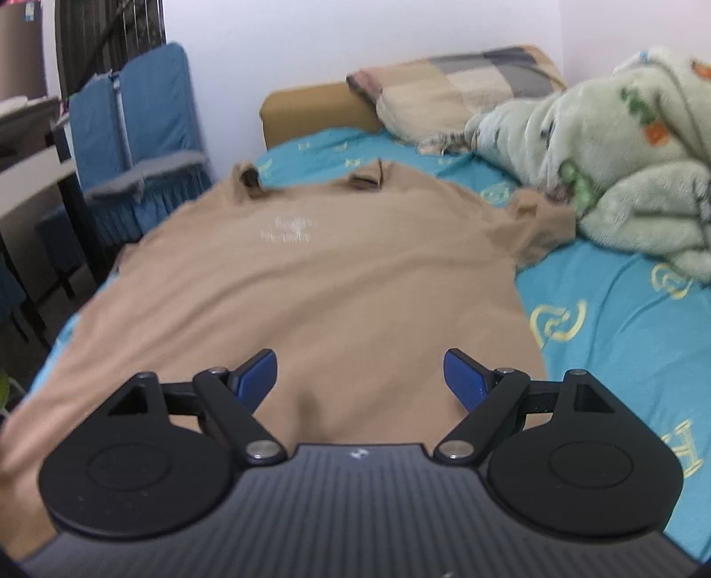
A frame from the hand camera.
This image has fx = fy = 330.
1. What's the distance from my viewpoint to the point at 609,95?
286 mm
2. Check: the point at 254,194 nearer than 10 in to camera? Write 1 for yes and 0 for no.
0
